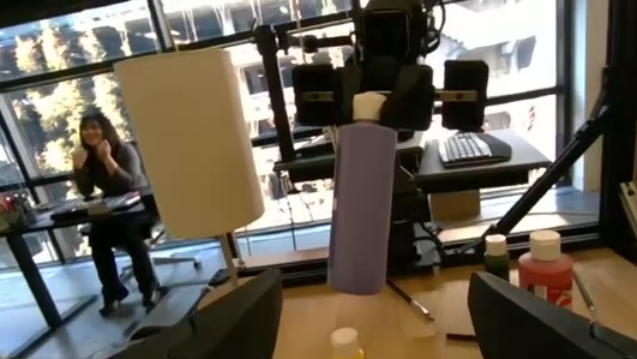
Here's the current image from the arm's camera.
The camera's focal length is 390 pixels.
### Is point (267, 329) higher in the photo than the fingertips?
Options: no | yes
no

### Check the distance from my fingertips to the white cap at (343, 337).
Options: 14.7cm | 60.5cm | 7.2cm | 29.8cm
29.8cm

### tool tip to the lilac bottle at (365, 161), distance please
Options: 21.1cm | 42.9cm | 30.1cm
21.1cm

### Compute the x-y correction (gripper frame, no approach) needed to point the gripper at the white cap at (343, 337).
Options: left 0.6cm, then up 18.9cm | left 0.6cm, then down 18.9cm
left 0.6cm, then down 18.9cm

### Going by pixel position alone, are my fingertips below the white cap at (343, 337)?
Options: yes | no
no

